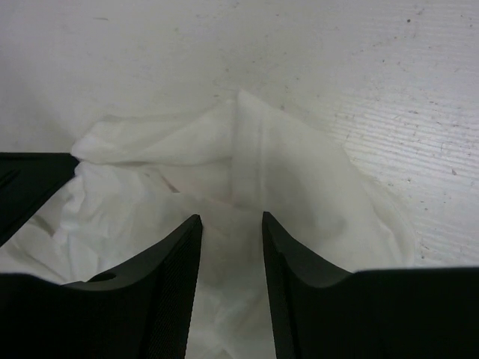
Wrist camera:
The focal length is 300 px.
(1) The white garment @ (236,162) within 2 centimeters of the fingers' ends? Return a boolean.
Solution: false
